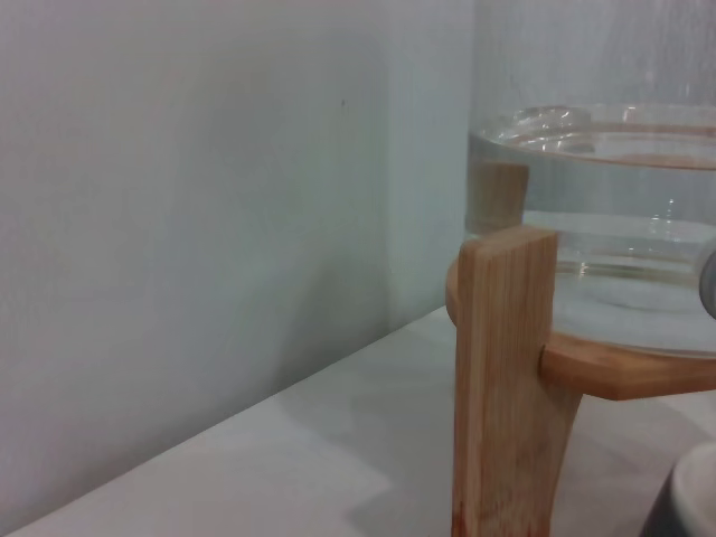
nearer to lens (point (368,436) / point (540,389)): Point (540,389)
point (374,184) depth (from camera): 43.8 cm
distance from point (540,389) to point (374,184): 23.1 cm
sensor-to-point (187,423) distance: 36.9 cm
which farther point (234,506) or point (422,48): Point (422,48)
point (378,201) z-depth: 44.5 cm
